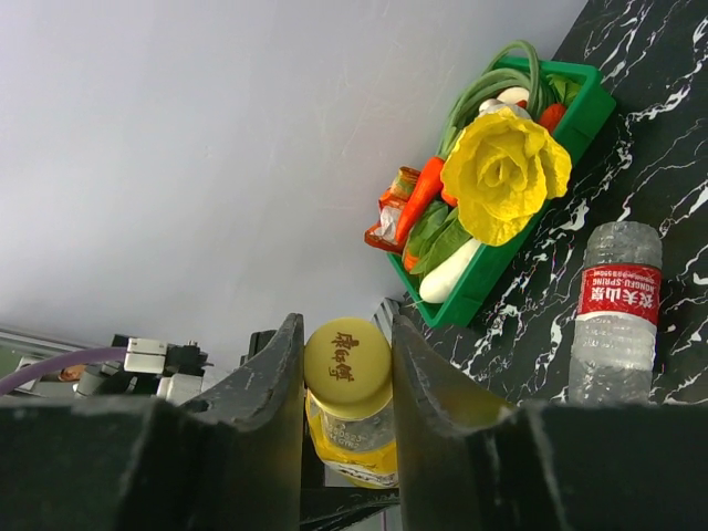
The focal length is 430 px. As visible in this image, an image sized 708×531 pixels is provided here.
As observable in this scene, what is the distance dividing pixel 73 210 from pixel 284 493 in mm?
759

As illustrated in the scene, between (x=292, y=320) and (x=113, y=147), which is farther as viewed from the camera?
(x=113, y=147)

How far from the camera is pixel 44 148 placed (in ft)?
2.078

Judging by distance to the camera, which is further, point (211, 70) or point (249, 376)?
point (211, 70)

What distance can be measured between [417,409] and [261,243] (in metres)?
0.723

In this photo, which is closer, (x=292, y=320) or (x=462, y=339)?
(x=292, y=320)

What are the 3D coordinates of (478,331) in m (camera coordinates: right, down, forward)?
(0.168, 0.086, 0.607)

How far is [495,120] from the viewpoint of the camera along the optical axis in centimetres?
43.8

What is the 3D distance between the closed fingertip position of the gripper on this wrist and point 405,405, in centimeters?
5.7

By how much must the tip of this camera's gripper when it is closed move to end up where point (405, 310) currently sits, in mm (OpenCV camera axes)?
(91, 57, 674)

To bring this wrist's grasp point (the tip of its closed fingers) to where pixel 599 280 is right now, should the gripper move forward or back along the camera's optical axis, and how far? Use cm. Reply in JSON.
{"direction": "forward", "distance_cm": 24.2}

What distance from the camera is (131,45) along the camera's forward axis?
1.927 ft

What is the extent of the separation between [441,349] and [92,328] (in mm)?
638

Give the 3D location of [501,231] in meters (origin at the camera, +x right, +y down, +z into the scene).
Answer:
(0.165, -0.044, 0.497)

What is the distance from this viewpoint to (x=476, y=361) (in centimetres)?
59.1

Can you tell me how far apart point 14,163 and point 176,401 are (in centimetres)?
64.8

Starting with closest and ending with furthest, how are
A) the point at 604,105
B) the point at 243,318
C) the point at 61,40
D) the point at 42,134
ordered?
1. the point at 604,105
2. the point at 61,40
3. the point at 42,134
4. the point at 243,318

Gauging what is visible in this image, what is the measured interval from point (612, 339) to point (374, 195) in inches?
18.69

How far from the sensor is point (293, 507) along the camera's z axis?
95mm

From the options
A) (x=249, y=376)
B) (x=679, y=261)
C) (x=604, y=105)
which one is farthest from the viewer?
(x=604, y=105)

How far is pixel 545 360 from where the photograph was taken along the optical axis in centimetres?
49.1

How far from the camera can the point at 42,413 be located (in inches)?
1.35

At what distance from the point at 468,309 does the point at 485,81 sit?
1.122ft

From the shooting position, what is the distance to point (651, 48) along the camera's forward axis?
49.3 centimetres

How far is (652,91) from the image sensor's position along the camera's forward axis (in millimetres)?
474

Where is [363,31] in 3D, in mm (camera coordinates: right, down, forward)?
(7, -348, 627)

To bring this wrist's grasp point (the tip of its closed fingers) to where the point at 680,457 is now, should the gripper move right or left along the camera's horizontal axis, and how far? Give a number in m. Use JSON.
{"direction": "right", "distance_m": 0.026}
